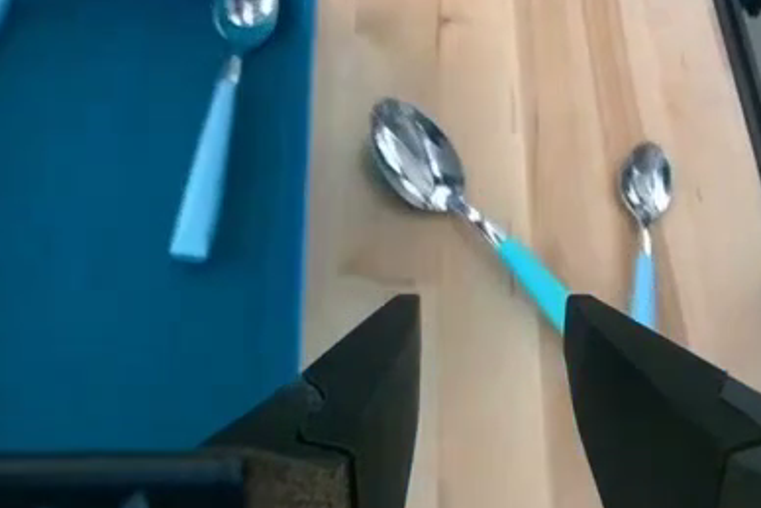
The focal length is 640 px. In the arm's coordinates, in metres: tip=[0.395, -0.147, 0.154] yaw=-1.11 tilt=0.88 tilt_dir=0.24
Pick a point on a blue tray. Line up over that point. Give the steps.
Blue tray: pixel (28, 338)
Spot straight below the gripper: (359, 451)
Offset right in the picture ≈ -0.125 m
Offset up in the picture ≈ 0.034 m
Picture right, in the arm's axes = (cos(yaw), sin(yaw)) = (cos(-1.11), sin(-1.11)) = (0.445, -0.896)
Picture up, in the arm's axes = (-sin(yaw), cos(yaw)) = (0.896, 0.445)
Move = offset right × picture right + offset up × picture up = -0.125 × (0.445, -0.896) + 0.034 × (0.896, 0.445) = (-0.025, 0.127) m
Target = tip + move = (0.395, -0.147) + (-0.025, 0.127) = (0.370, -0.020) m
Length of the move = √((-0.025)² + 0.127²) = 0.129 m
Lined up to begin with (within 0.02 m)? 0.129 ≥ 0.02, so no
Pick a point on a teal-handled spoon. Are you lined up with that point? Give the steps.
Teal-handled spoon: pixel (412, 148)
Spot straight below the gripper: (359, 451)
Offset right in the picture ≈ 0.014 m
Offset up in the picture ≈ 0.129 m
Picture right, in the arm's axes = (cos(yaw), sin(yaw)) = (cos(-1.11), sin(-1.11)) = (0.445, -0.896)
Picture up, in the arm's axes = (-sin(yaw), cos(yaw)) = (0.896, 0.445)
Move = offset right × picture right + offset up × picture up = 0.014 × (0.445, -0.896) + 0.129 × (0.896, 0.445) = (0.122, 0.045) m
Target = tip + move = (0.395, -0.147) + (0.122, 0.045) = (0.517, -0.102) m
Length of the move = √(0.122² + 0.045²) = 0.130 m
Lined up (within 0.02 m)? 0.130 ≥ 0.02, so no
